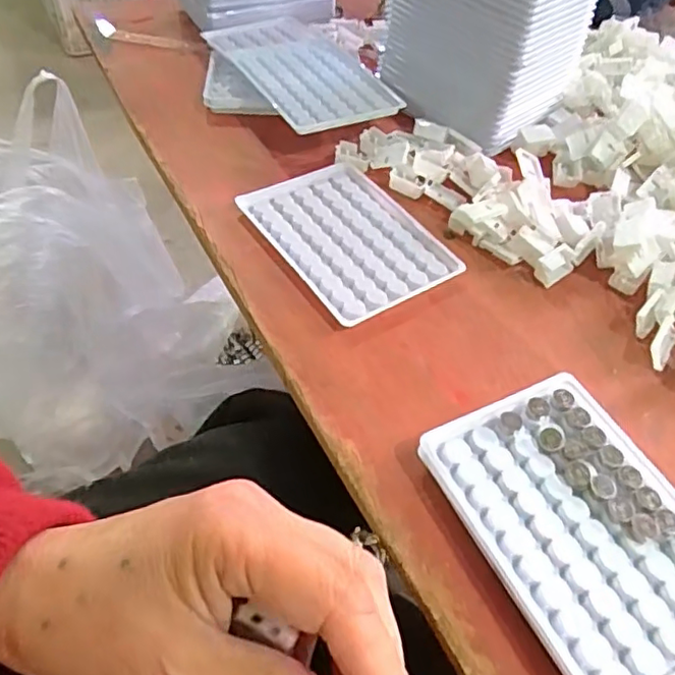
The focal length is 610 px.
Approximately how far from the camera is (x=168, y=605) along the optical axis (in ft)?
0.583

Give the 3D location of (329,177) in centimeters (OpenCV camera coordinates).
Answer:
(-0.6, -11.4, 43.2)

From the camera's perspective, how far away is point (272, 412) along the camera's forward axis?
0.387m

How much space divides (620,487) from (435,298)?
14.5 centimetres

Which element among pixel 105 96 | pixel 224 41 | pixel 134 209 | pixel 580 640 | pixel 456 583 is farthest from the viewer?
pixel 105 96

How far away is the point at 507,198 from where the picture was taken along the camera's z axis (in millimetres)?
403

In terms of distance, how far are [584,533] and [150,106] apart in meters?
0.421

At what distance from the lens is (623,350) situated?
0.354m

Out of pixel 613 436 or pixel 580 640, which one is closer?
pixel 580 640

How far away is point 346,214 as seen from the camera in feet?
1.331

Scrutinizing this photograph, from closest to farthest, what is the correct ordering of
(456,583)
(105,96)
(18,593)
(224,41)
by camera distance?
(18,593) < (456,583) < (224,41) < (105,96)

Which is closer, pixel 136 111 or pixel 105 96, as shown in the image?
pixel 136 111

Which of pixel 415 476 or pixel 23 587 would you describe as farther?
pixel 415 476

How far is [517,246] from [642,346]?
95 mm

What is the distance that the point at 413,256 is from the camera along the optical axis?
0.384 meters

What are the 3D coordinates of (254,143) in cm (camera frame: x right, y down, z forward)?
(-6.4, -15.0, 46.8)

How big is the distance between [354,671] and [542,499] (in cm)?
14.5

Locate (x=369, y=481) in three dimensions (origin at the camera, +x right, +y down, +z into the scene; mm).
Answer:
(15, 67, 291)

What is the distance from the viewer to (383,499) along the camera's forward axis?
0.285 metres

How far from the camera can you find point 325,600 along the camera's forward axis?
16.6cm

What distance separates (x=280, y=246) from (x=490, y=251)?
136mm

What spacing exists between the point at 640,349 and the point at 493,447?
12.8cm

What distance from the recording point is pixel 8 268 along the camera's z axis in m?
0.617
